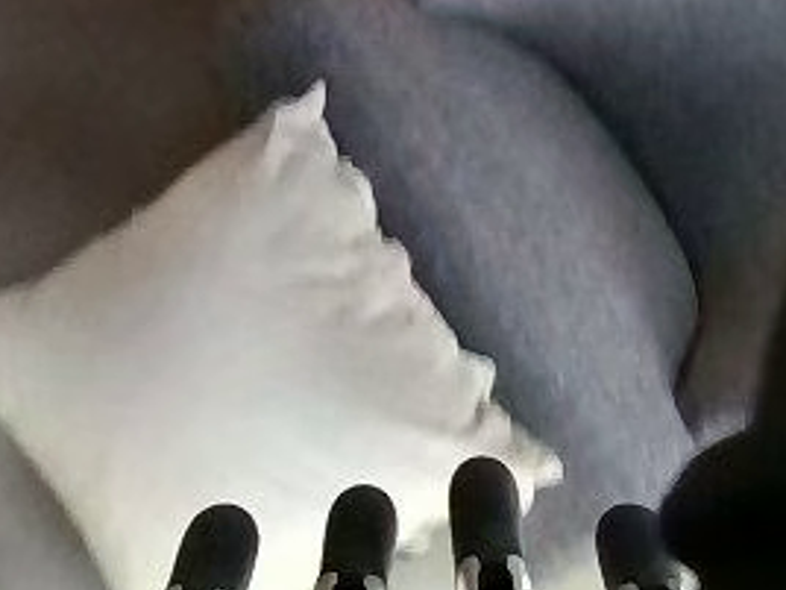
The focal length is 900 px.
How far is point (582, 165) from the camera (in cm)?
104.5
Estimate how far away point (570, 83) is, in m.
1.215
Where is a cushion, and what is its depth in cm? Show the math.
Position in the image: (241, 350)
Edge pixels: (70, 512), (419, 290)
Size in pixels = √((419 − 70)² + (512 − 290)²) = 414 px
Physical size ≈ 34.2 cm
Distance from the camera = focal length × physical size ÷ size in pixels = 900 × 34.2 ÷ 414 = 74.3 cm
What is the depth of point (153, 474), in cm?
72.5
